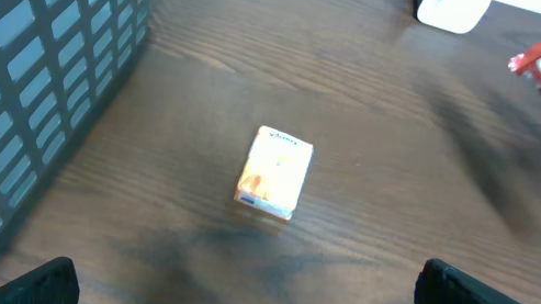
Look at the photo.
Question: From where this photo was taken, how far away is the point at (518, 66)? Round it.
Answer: 30 cm.

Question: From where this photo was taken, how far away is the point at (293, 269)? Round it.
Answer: 29 cm.

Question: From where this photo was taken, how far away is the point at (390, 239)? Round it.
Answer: 33 cm.

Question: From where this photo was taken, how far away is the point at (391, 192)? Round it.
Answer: 36 cm.

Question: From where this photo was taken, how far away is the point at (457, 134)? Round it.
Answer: 43 cm.

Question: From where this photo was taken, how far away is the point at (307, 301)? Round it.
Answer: 28 cm.

